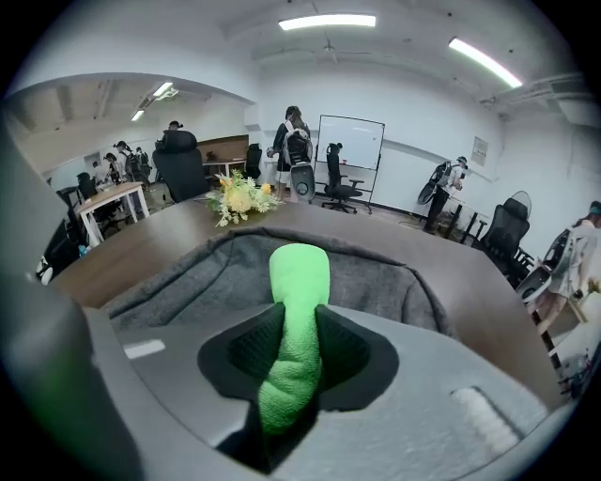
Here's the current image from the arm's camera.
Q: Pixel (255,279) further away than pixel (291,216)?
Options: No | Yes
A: No
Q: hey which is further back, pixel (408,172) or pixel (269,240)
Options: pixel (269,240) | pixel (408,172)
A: pixel (408,172)
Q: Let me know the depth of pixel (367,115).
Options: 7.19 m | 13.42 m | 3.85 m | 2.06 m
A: 2.06 m
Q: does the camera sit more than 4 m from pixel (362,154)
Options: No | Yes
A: No
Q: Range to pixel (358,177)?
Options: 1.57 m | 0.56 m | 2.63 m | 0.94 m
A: 2.63 m
